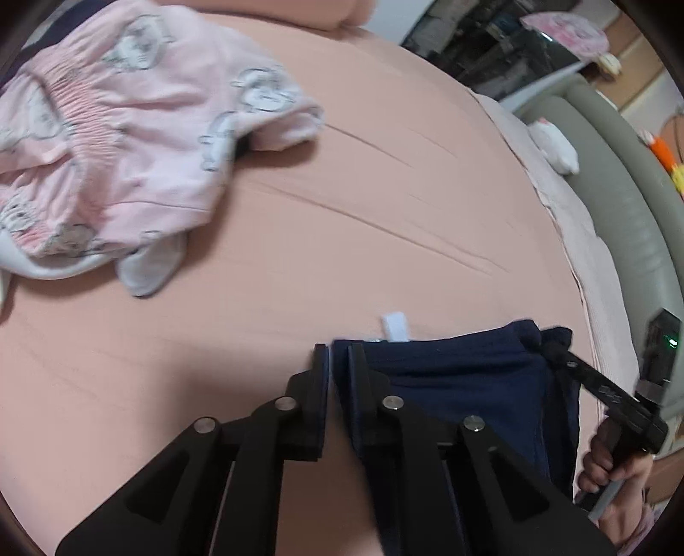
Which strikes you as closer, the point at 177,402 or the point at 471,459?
the point at 471,459

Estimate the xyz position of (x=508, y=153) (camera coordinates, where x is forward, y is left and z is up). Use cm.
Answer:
(52.4, -44.0, 34.3)

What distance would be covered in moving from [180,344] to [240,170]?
0.348ft

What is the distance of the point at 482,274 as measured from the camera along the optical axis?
0.209 m

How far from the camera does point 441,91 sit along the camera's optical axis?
0.500m

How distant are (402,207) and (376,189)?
0.93 inches

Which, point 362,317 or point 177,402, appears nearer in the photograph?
point 177,402

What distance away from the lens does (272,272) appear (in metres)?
0.127

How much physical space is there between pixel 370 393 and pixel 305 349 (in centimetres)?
4.6

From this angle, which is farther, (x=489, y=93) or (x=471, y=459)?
(x=489, y=93)

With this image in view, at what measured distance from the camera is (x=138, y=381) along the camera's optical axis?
8.0cm

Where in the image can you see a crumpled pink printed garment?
(120,141)

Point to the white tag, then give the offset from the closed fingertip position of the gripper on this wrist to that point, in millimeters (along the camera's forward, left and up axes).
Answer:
[394,325], offset (15, -31, 12)

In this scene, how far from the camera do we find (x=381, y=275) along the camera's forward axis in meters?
0.157

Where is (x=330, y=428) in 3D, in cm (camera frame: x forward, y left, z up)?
(11.0, 0.4, -6.6)

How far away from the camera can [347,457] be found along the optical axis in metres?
0.107

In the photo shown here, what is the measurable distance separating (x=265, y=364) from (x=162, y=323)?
49 mm

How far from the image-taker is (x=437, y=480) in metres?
0.044

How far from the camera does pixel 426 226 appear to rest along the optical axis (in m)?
0.198
